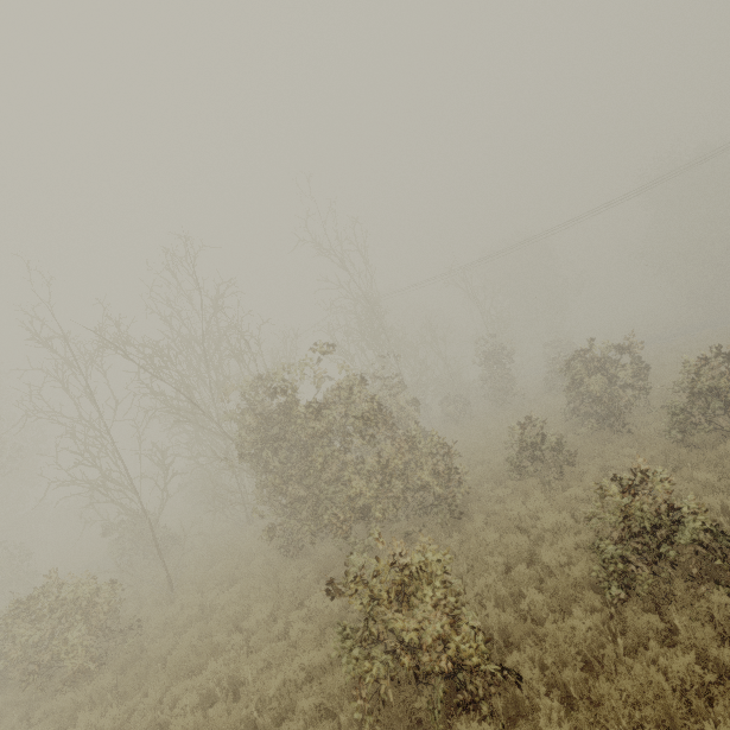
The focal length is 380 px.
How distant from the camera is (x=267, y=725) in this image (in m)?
6.59

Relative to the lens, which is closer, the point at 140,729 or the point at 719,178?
the point at 140,729

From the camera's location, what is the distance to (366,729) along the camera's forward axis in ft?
17.6

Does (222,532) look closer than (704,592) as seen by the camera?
No

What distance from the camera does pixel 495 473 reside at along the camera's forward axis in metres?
13.5

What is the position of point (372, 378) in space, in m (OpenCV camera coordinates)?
(0.34, 0.60, 17.22)

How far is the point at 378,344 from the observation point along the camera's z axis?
21.7m

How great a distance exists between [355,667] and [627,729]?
3.48 m

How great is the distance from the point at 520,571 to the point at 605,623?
5.64 ft

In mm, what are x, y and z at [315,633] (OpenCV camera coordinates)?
(-1068, 5799, 8258)

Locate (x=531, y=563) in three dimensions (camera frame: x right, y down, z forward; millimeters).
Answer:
(3833, 4568, 8730)

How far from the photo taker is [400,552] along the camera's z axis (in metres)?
6.15

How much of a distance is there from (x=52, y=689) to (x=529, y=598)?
11442mm

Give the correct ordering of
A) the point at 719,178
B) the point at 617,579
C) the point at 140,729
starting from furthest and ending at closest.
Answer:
the point at 719,178, the point at 140,729, the point at 617,579

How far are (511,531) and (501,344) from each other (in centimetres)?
1654

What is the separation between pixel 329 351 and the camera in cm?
1028

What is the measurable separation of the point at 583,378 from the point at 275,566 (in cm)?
1319

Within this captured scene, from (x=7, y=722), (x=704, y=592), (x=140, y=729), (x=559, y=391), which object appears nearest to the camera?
(x=704, y=592)

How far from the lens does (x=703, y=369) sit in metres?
10.4

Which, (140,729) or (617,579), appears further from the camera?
(140,729)

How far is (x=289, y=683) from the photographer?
6.95 metres
